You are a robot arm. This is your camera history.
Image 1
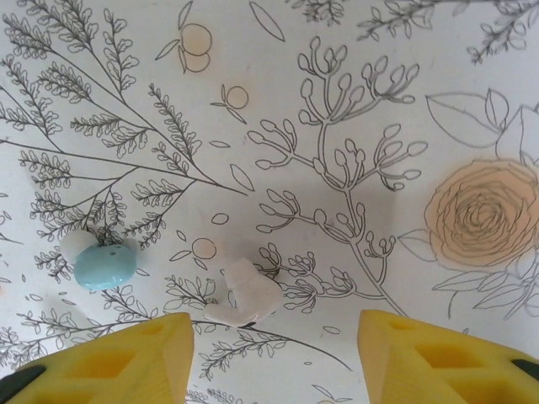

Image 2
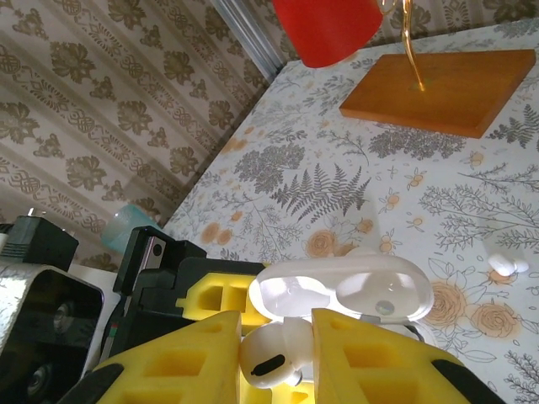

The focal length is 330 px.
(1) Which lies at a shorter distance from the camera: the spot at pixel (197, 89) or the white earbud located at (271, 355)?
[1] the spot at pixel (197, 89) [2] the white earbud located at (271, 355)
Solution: 2
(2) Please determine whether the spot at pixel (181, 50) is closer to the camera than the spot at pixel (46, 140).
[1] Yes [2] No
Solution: 2
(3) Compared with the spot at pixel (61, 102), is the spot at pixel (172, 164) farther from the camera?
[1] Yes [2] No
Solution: 1
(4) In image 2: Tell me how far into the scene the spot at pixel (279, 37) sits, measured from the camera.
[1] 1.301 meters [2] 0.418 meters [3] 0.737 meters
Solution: 3
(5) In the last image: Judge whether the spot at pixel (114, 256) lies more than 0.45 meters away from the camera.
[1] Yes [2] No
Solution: 1
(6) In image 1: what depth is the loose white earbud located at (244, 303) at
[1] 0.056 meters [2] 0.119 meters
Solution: 2
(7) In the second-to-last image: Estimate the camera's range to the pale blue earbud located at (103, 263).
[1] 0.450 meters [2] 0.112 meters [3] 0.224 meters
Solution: 2
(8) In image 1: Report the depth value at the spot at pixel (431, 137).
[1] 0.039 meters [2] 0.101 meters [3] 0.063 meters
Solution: 2
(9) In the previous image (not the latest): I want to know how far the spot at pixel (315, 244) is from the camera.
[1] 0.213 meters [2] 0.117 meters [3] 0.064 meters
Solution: 2
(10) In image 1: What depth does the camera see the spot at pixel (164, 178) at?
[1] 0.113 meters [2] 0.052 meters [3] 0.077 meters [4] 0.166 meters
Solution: 1
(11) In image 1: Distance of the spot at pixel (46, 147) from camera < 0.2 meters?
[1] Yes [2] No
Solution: 1
